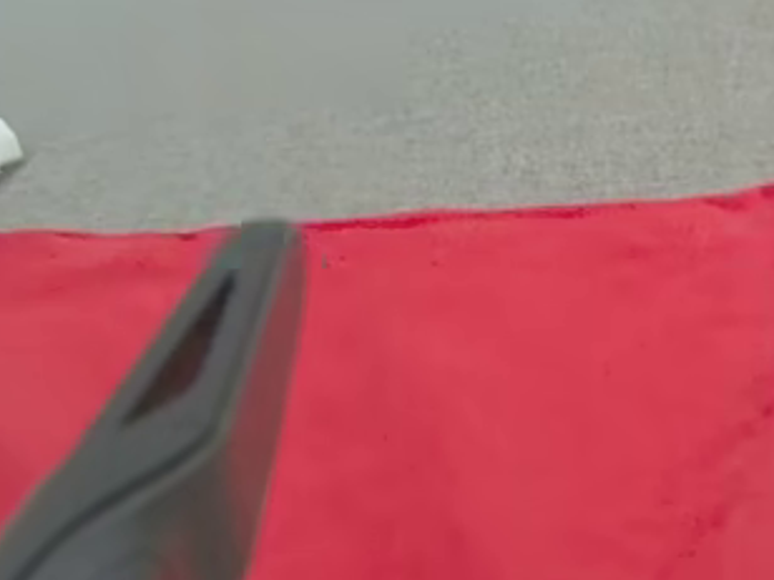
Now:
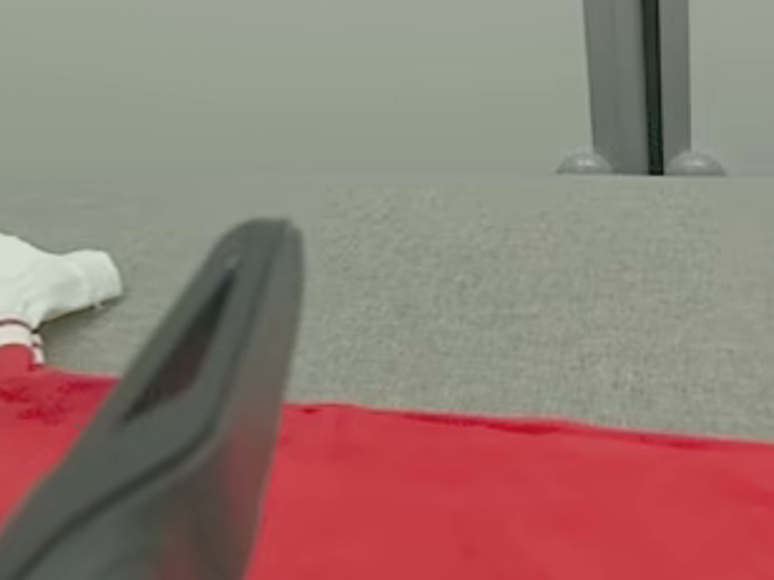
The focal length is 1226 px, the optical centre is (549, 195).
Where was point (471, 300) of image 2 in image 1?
[364, 112]
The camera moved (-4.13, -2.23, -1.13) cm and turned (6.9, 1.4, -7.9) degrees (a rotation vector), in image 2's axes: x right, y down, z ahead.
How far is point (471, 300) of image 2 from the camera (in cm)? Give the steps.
In image 1: (364, 112)
Lens distortion: small
Without the rotation = (364, 112) rotated by (-6.9, -1.4, 7.9) degrees = (337, 233)
Disparity in x = 337 − 471 = -134 px
Pixels from centre = 337 − 549 = -212 px
Depth = (focal length × move right − pixels from centre × move ahead) ÷ disparity = (1226 × (-4.13) − (-212) × (-1.13)) ÷ (-134) = (-5063.38 − 239.56) ÷ (-134) = -5302.94 ÷ (-134) = 39.6 cm
